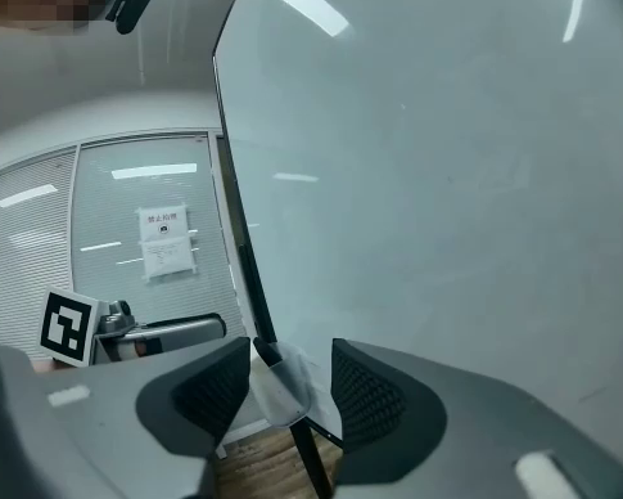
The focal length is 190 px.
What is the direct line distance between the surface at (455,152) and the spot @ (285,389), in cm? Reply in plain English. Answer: Approximately 28.1 cm.
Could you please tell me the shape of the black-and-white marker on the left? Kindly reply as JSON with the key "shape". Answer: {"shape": "square"}
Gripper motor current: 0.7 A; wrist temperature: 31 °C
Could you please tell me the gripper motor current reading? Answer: It is 0.7 A.
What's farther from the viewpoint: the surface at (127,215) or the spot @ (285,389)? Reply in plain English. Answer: The surface at (127,215) is further away.
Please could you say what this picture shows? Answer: It shows a gripper's two jaws in front of a large whiteboard in an indoor room, with glass panels and blinds on the left.
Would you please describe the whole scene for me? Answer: A pair of grey gripper jaws with black textured pads reaches in from the bottom of the view, in front of a large, pale, glossy board with a dark edge. To the left are glass panels with blinds and some paper notices, along with a black-and-white square marker attached to a grey device. A bit of wood-look floor is visible at the bottom.
